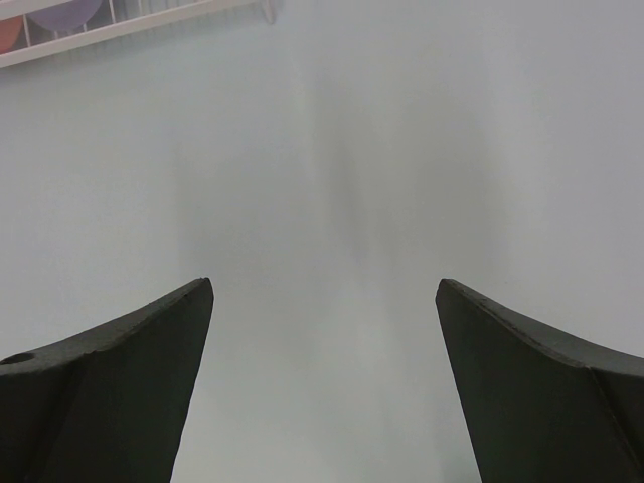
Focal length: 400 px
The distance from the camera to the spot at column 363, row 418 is 34 cm.
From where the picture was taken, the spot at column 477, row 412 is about 11 cm away.
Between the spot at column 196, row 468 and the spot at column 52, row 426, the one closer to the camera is the spot at column 52, row 426.
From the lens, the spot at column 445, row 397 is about 33 cm away.
